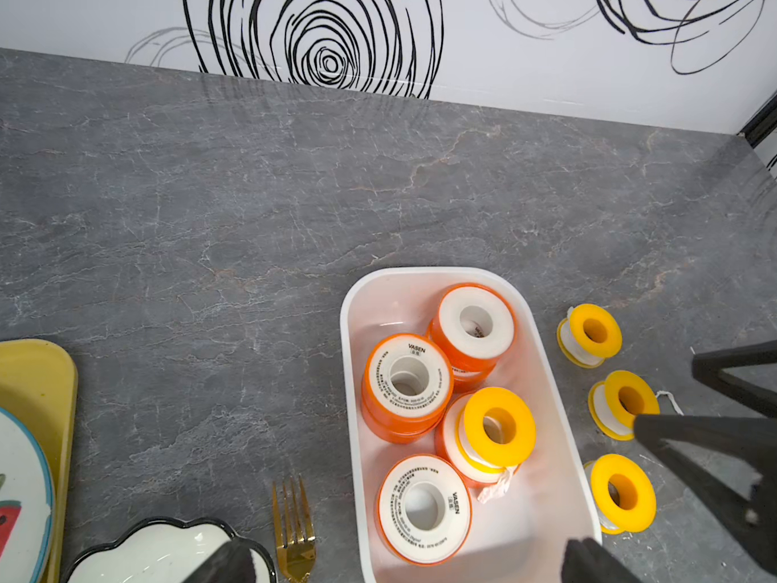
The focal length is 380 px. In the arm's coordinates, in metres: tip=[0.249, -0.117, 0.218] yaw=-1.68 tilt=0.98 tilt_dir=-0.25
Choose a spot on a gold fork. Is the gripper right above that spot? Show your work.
Gold fork: at (294, 541)
Going straight down, the gripper lands at: (345, 560)
Gap right in the picture ≈ -0.036 m
Gap up in the picture ≈ 0.011 m
Picture right, in the arm's axes = (cos(yaw), sin(yaw)) = (cos(-1.68), sin(-1.68)) = (-0.109, -0.994)
Picture up, in the arm's axes = (-sin(yaw), cos(yaw)) = (0.994, -0.109)
Move = gap right * picture right + gap up * picture up = -0.036 * (-0.109, -0.994) + 0.011 * (0.994, -0.109) = (0.015, 0.035) m
New position = tip + move = (0.249, -0.117) + (0.015, 0.035) = (0.264, -0.082) m
Length of the move = sqrt(0.015^2 + 0.035^2) = 0.038 m
Lined up (within 0.02 m)? 0.038 >= 0.02, so no
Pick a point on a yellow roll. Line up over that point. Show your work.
Yellow roll: at (613, 469)
Going straight down, the gripper lands at: (345, 560)
Gap right in the picture ≈ 0.221 m
Gap up in the picture ≈ 0.064 m
Picture right, in the arm's axes = (cos(yaw), sin(yaw)) = (cos(-1.68), sin(-1.68)) = (-0.109, -0.994)
Picture up, in the arm's axes = (-sin(yaw), cos(yaw)) = (0.994, -0.109)
Move = gap right * picture right + gap up * picture up = 0.221 * (-0.109, -0.994) + 0.064 * (0.994, -0.109) = (0.040, -0.227) m
New position = tip + move = (0.249, -0.117) + (0.040, -0.227) = (0.289, -0.344) m
Length of the move = sqrt(0.040^2 + (-0.227)^2) = 0.230 m
Lined up already (within 0.02 m)? 0.230 >= 0.02, so no
